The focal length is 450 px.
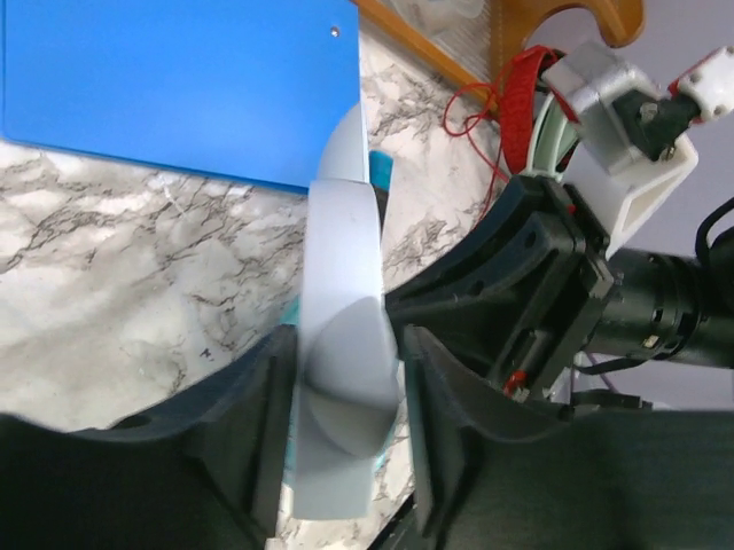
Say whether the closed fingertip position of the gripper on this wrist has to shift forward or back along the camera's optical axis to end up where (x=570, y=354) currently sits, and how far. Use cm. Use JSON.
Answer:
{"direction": "forward", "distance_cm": 5.7}

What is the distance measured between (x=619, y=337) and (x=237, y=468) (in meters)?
0.191

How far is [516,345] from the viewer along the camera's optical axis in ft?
0.693

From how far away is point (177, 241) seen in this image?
26.8cm

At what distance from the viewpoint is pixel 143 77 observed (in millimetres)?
253

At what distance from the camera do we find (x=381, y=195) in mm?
382

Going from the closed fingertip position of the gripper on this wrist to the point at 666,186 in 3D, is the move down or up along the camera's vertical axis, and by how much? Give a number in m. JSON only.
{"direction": "up", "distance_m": 0.055}

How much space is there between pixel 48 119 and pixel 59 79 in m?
0.022

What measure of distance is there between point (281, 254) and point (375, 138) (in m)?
0.155

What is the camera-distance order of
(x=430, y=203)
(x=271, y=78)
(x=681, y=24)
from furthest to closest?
(x=681, y=24) → (x=430, y=203) → (x=271, y=78)

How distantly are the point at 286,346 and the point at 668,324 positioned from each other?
18.2 cm

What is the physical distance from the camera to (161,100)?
25.9 cm

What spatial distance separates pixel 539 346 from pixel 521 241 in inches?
2.02

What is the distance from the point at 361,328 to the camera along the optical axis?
0.141 meters

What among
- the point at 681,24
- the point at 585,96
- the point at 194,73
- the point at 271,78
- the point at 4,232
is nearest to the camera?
the point at 585,96

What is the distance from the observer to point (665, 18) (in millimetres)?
562

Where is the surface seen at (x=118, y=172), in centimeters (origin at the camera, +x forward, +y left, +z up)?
(24.6, 13.9, 6.0)

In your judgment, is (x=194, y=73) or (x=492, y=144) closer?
(x=194, y=73)

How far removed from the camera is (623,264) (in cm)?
21.0

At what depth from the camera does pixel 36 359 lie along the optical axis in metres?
0.214

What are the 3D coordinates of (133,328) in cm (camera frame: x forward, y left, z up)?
(24.7, 13.1, -2.6)

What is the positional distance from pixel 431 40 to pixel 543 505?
1.668ft

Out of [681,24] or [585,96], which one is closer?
[585,96]

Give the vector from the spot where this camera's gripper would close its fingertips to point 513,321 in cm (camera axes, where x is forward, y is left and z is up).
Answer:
(5.9, -7.3, 0.0)

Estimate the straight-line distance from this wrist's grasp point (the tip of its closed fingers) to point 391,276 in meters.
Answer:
0.263

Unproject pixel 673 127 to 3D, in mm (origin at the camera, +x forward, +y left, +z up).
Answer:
(158, -107, 54)

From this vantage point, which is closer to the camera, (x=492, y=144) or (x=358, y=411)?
(x=358, y=411)
